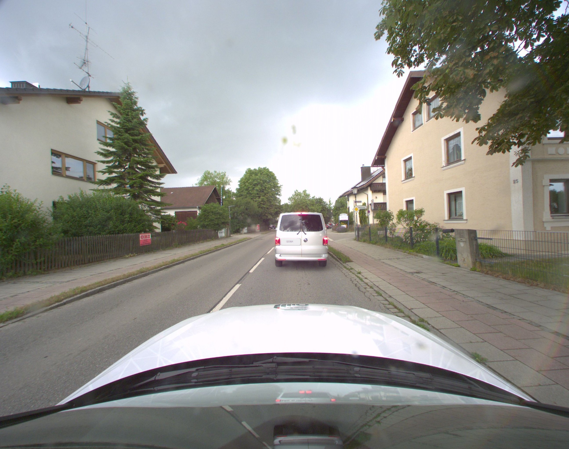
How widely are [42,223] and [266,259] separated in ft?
24.0

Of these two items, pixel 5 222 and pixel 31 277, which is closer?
pixel 5 222

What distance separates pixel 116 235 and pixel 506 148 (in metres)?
13.0

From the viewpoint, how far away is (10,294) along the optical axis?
15.3 feet

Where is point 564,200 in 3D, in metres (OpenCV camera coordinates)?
(10.30, -0.85, 7.95)

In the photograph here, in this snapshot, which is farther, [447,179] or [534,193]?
[447,179]

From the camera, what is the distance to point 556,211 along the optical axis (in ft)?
27.2

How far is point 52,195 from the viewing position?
35.9ft

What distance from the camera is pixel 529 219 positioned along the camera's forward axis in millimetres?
7734

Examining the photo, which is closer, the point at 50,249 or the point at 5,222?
the point at 5,222

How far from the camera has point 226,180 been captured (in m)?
43.9

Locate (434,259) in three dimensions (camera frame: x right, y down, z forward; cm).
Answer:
(513, 124, 749)

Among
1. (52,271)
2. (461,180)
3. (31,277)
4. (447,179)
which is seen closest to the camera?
(31,277)

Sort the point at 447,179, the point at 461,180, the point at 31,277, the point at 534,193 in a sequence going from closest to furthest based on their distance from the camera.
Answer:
the point at 31,277 < the point at 534,193 < the point at 461,180 < the point at 447,179

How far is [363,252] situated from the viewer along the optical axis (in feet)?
33.6

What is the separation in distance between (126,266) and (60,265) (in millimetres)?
1814

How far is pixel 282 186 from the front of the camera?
51.5 metres

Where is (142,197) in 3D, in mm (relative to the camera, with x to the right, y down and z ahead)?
(-8560, -1462, 12446)

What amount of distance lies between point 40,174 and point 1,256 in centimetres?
748

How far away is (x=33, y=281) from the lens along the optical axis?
570 cm

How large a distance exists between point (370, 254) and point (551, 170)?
701 cm

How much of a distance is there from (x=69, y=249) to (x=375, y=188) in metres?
34.3

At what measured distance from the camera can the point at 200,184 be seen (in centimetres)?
4256
